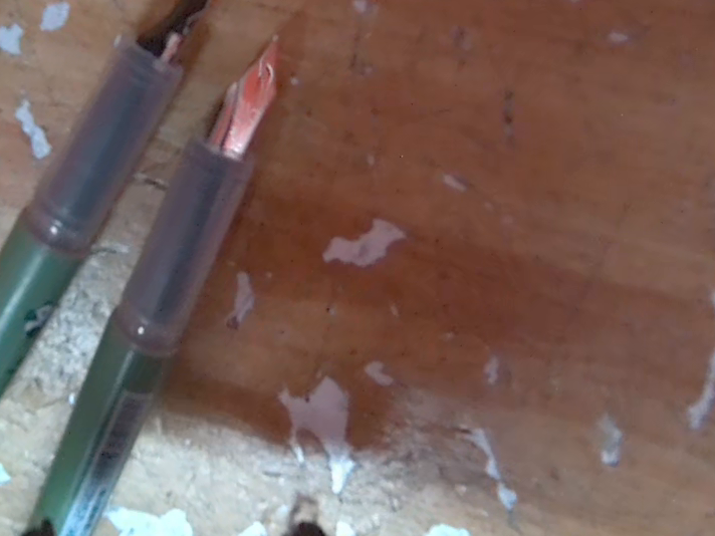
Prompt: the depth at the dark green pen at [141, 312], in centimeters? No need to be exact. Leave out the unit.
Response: 10

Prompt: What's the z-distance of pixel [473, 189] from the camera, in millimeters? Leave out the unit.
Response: 107

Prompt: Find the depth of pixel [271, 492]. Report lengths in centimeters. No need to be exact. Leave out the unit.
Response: 12

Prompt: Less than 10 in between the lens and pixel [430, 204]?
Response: yes

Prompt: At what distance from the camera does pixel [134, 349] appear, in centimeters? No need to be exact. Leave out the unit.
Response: 10

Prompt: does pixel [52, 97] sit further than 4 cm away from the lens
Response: yes

